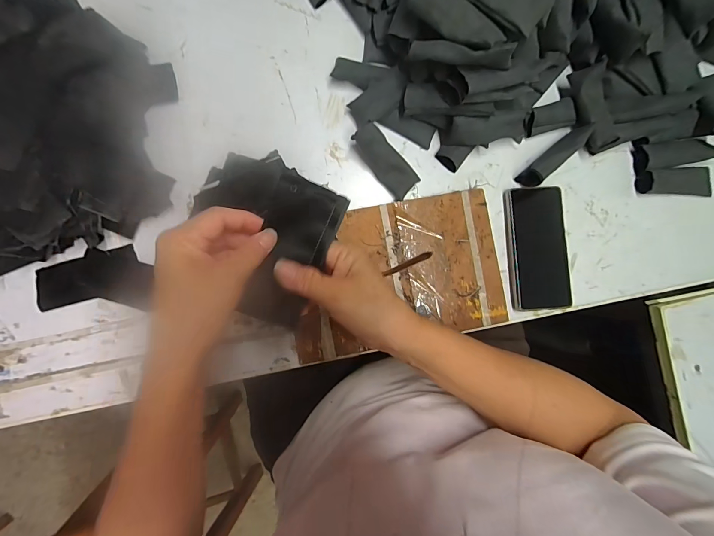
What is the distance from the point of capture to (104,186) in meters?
0.376

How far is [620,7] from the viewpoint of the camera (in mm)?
392

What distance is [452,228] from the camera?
16.91 inches

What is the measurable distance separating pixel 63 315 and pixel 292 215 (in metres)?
0.349

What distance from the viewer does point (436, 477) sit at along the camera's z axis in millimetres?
237

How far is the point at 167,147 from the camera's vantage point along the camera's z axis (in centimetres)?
41.2

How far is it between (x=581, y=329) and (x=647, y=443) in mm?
611

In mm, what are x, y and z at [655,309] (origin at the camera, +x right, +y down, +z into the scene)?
(406, 56, 453)

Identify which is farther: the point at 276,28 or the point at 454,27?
the point at 276,28

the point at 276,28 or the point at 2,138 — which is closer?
the point at 2,138

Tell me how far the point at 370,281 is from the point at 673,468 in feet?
0.769

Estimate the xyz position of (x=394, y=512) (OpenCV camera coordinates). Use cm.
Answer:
(2.5, 16.1, 21.9)

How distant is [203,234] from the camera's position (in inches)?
8.81

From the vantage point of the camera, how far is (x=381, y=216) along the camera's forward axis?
0.424m

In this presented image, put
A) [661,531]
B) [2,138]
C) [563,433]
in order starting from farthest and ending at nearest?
[2,138] → [563,433] → [661,531]

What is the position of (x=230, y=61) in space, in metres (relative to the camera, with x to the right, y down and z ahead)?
(-0.163, -0.267, 0.430)

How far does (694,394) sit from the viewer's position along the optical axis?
1.444 feet

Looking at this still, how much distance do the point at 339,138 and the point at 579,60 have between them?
0.332m

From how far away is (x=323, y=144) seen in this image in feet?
1.418

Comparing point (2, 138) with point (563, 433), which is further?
point (2, 138)

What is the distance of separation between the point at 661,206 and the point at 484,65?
331 millimetres

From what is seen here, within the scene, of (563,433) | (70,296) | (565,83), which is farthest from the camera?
(565,83)

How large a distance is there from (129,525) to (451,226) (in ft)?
1.354
